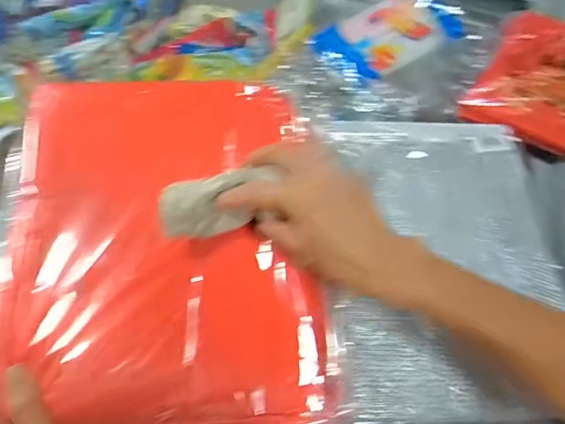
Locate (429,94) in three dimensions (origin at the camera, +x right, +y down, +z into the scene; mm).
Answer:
(187, -152, 598)

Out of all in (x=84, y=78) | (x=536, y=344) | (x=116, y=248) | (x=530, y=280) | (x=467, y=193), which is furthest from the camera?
(x=84, y=78)

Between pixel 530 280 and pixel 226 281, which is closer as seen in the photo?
pixel 226 281

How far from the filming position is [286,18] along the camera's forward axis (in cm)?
73.4

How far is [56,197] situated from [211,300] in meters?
0.158

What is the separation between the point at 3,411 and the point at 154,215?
0.594ft

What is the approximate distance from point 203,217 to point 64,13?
50.3 cm

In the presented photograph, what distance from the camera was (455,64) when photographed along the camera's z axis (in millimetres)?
616

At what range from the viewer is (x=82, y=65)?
0.601 metres

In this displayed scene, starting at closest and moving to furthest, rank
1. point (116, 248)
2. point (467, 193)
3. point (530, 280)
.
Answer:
point (116, 248) → point (530, 280) → point (467, 193)

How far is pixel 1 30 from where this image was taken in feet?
2.043

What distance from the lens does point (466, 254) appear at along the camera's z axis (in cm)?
46.5

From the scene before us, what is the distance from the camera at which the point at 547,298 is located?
42.5 cm

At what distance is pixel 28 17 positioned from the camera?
0.643 meters

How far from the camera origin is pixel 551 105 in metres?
0.553

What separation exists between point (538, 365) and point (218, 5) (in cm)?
67.8

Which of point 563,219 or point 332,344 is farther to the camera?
point 563,219

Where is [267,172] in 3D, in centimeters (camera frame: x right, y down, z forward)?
(-1.3, -3.1, 35.0)

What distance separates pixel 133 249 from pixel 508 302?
0.284 m

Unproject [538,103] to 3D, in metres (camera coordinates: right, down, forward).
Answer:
(0.300, -0.129, 0.564)

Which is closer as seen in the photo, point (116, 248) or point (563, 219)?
point (116, 248)

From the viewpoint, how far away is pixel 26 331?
313 millimetres

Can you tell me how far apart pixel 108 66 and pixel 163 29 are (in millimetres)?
152
